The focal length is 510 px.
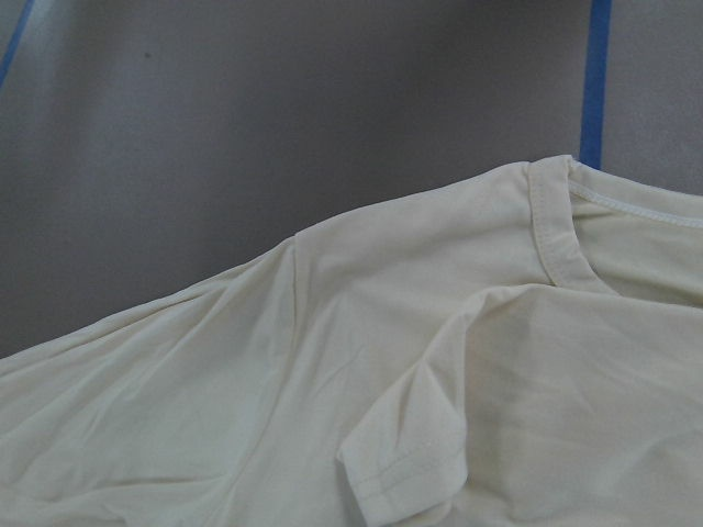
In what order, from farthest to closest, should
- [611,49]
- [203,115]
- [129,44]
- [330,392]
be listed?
[129,44], [203,115], [611,49], [330,392]

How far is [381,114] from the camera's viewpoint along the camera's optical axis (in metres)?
0.287

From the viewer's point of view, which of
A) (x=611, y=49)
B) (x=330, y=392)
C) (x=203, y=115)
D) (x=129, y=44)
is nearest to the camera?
(x=330, y=392)

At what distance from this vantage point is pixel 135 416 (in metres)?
0.264

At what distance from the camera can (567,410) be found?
0.219 m

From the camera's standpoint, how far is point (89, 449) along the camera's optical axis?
26.4cm

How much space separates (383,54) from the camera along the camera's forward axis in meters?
0.298

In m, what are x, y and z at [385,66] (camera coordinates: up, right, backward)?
(0.114, 0.019, -0.295)

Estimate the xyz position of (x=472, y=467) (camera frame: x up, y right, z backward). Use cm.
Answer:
(-8.9, 5.2, -22.0)

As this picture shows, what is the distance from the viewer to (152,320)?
0.907 feet

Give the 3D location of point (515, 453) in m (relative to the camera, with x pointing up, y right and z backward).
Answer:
(-0.083, 0.070, -0.218)

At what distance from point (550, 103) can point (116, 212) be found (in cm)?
25.6

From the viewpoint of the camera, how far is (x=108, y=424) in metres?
0.266

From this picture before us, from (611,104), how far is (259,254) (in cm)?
19.9

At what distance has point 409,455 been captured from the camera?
8.87 inches

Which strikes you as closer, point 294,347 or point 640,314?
point 640,314

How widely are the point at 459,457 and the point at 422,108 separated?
0.594 feet

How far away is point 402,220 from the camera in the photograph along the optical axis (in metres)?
0.263

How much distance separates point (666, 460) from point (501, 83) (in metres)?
0.196

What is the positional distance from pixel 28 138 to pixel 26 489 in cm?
22.3

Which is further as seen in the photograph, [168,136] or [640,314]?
[168,136]

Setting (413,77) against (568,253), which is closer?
(568,253)

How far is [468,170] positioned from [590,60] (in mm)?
87
